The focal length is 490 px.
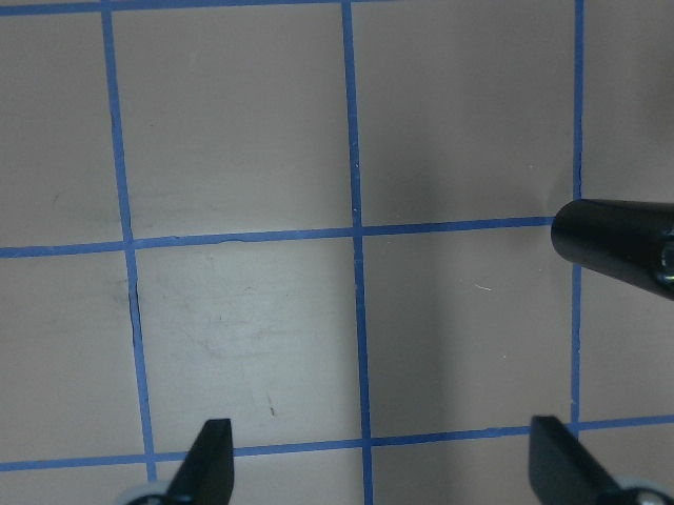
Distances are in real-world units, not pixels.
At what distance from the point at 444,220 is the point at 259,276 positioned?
0.685 feet

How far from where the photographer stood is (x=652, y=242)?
1.163 ft

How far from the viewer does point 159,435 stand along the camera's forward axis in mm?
538

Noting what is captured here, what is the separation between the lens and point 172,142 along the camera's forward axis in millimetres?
504

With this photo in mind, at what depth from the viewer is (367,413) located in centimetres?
54.8

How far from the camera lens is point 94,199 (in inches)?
19.93

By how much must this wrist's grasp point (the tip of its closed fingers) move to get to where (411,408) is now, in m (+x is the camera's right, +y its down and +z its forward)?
(0.068, 0.117, 0.390)

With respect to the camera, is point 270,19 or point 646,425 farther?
point 646,425

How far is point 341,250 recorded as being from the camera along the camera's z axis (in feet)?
1.726

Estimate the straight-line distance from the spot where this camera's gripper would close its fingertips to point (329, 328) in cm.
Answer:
37.6

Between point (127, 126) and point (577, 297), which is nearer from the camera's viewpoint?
point (127, 126)

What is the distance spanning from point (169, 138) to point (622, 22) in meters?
0.491

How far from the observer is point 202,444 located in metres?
0.128

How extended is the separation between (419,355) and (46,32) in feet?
1.675

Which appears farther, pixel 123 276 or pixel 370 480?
pixel 370 480

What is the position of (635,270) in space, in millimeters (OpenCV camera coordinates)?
(224, 13, 369)

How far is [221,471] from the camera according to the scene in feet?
0.435

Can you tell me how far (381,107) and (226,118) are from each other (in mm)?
161

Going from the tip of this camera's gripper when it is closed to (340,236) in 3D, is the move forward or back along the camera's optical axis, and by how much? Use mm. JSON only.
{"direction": "forward", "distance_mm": 364}

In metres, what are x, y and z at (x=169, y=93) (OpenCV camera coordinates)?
(-0.174, -0.165, 0.498)

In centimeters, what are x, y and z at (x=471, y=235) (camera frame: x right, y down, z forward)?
(14.3, -2.1, 53.1)

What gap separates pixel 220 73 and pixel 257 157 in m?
0.092

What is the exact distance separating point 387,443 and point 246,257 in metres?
0.263

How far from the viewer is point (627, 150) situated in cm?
52.9

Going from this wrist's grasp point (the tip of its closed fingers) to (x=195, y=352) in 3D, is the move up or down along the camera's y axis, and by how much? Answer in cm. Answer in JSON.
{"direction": "down", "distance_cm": 5.0}
